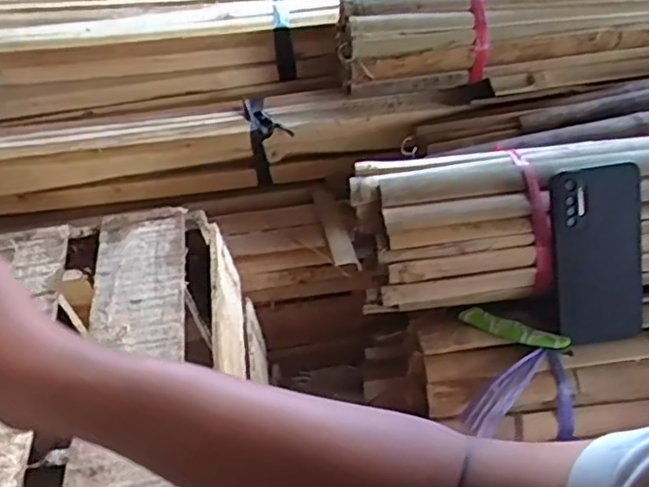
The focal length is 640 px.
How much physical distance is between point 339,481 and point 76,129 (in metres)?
0.721

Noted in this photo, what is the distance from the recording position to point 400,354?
0.702 meters

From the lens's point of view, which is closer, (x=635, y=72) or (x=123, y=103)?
(x=635, y=72)

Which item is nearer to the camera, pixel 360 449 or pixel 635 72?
pixel 360 449

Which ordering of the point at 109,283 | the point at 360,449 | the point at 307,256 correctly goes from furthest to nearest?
1. the point at 307,256
2. the point at 109,283
3. the point at 360,449

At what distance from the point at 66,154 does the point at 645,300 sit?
2.311ft

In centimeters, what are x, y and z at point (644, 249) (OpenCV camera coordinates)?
(29.2, 0.5, 57.9)

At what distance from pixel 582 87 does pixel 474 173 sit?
1.082ft

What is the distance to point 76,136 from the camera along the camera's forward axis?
2.911 feet

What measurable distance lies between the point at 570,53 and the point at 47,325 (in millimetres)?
752

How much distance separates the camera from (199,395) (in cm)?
32.2

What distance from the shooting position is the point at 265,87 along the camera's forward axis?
0.978 m

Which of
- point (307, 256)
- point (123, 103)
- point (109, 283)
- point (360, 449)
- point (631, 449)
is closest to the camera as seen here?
point (631, 449)

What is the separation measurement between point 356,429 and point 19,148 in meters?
0.683

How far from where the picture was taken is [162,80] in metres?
0.985

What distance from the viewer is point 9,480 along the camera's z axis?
16.94 inches

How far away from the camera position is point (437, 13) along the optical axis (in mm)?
799

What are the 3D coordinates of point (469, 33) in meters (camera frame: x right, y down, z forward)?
(0.180, -0.262, 0.795)

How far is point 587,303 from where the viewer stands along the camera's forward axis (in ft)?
1.963

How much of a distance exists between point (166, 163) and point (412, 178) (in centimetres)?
40.0

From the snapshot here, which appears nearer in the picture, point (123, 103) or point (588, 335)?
point (588, 335)

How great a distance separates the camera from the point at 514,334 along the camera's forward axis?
23.03 inches

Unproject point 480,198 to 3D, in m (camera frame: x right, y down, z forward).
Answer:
(0.143, -0.041, 0.583)
